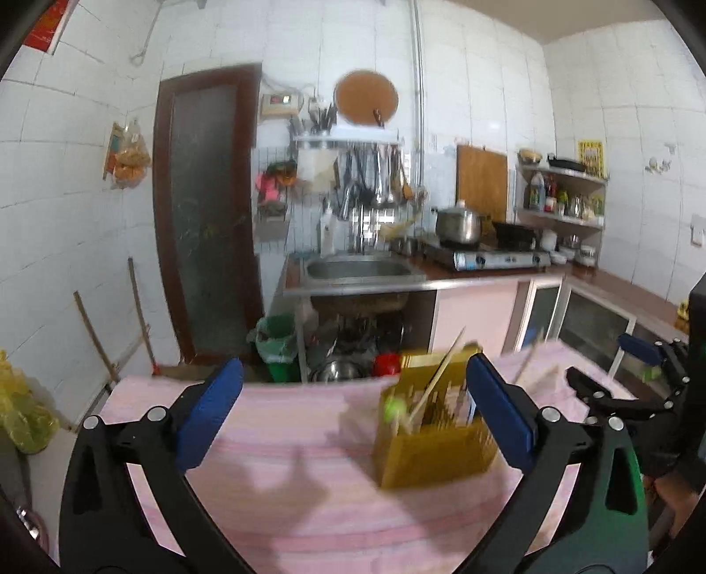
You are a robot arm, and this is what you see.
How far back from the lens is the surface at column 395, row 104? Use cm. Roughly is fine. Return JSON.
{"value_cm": 132}
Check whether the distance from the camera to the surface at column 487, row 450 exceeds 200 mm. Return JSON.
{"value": true}
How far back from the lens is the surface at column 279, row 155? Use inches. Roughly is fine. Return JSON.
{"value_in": 52}
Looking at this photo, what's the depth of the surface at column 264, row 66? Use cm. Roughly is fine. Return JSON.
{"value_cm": 112}
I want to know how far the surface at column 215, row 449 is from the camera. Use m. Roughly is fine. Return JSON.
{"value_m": 0.31}
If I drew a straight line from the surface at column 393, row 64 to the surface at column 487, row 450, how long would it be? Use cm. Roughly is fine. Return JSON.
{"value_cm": 181}
